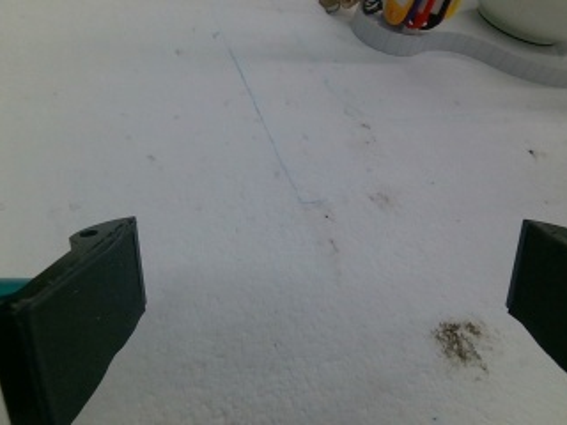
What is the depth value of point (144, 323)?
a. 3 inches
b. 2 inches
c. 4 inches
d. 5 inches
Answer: d
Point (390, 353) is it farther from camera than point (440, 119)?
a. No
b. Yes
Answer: a
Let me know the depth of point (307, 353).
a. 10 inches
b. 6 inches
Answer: b
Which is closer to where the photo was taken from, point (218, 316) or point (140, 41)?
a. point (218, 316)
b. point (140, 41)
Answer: a
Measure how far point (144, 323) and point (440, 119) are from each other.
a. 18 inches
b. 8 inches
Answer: b
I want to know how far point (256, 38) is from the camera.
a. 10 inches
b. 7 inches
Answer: a
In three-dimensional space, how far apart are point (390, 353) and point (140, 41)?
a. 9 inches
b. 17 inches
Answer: a
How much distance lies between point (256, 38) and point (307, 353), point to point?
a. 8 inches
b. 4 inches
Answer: a
